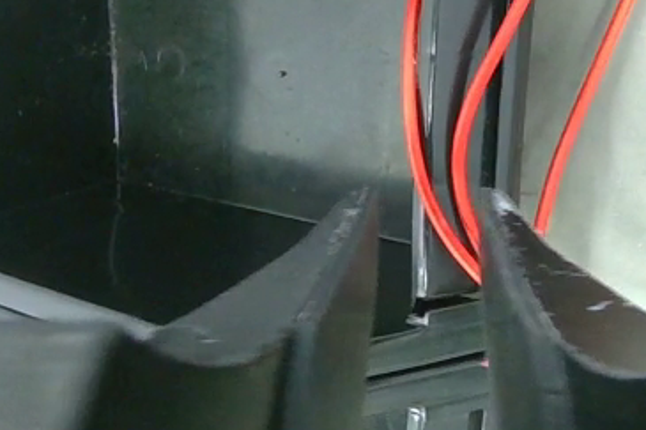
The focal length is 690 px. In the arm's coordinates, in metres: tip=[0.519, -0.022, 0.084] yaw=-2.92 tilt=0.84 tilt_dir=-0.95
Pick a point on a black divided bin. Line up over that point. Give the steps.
Black divided bin: at (137, 36)
Where the gripper would land: (453, 191)
Offset right in the image ≈ -0.143 m
Offset up in the image ≈ 0.038 m
Image right, in the arm's axes = (cos(yaw), sin(yaw)) = (cos(-2.92), sin(-2.92)) = (-0.976, -0.220)
Image up, in the arm's axes = (-sin(yaw), cos(yaw)) = (0.220, -0.976)
Move = offset right · image right + offset up · image up = -0.143 · (-0.976, -0.220) + 0.038 · (0.220, -0.976) = (0.148, -0.006) m
New position = tip + move = (0.519, -0.022) + (0.148, -0.006) = (0.667, -0.028) m
Length of the move = √(0.148² + (-0.006)²) = 0.148 m
Lined up to begin with (within 0.02 m)? 0.148 ≥ 0.02, so no
